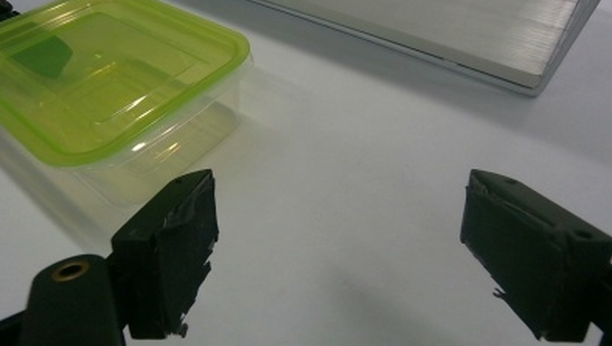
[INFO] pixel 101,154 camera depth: 0.136 m.
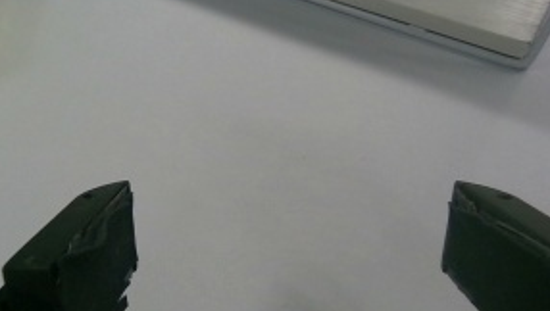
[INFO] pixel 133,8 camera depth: 0.271 m.
